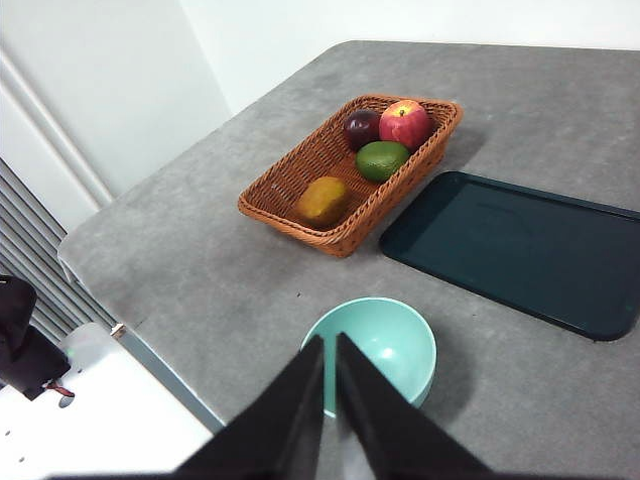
**Where in the image do you see a green fruit, and how far from the camera (in millimetres)?**
(382, 159), 584 mm

**What is the distance between the camera and the red apple in millimetres? Digits only.**
597

**Would you say pixel (203, 26) is behind pixel (580, 37), depth-wise, from the camera's view? Yes or no?**
Yes

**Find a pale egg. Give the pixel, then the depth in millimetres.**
Not visible

**If I'm looking through this camera, how far away is the basket @ (289, 191) in millimetres? Digits only.**
649

